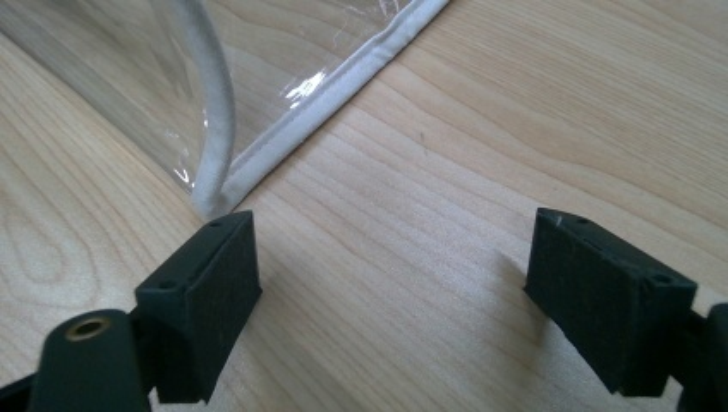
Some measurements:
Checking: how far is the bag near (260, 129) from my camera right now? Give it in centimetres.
The depth is 14.2 cm.

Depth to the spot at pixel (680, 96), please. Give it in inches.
I'd estimate 5.7 in.

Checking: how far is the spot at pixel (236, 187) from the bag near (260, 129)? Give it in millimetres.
The distance is about 26 mm.

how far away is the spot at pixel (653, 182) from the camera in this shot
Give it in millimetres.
About 129 mm.

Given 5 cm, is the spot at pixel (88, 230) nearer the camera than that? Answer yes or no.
no

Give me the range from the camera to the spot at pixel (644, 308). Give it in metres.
Its depth is about 0.061 m.

